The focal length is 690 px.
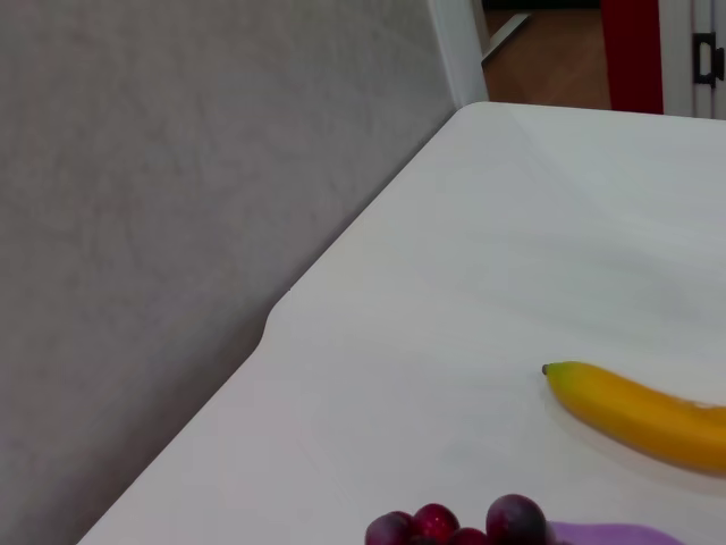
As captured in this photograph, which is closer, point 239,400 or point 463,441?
point 463,441

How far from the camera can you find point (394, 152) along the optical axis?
853mm

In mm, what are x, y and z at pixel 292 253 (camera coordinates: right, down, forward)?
(-70, -24, 766)

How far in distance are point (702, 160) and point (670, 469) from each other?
33.4cm

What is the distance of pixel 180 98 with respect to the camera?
62.3cm

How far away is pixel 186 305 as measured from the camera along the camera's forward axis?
679mm

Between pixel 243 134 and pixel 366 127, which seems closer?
pixel 243 134

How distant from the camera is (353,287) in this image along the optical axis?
0.704m

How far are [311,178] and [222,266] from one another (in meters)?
0.144

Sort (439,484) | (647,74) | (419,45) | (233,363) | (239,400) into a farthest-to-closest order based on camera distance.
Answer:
(647,74), (419,45), (233,363), (239,400), (439,484)

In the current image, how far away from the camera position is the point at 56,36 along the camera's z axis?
0.534 m

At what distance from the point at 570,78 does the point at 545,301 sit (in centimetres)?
177.2

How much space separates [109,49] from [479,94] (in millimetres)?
537

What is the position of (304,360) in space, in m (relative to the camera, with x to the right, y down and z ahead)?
(-0.048, 0.080, 0.650)

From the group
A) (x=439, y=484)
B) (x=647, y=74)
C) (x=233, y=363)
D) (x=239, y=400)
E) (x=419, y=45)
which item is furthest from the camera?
(x=647, y=74)

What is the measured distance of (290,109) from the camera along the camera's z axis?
2.357 ft

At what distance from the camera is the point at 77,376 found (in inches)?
24.08

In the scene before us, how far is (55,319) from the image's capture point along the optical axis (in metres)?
0.585

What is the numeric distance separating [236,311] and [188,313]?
59 millimetres

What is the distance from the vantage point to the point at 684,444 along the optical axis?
0.440 metres

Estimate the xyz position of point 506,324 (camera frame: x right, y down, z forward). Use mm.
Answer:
(130, 42, 593)

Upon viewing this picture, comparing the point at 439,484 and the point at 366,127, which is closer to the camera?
the point at 439,484

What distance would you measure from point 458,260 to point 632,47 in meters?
1.093
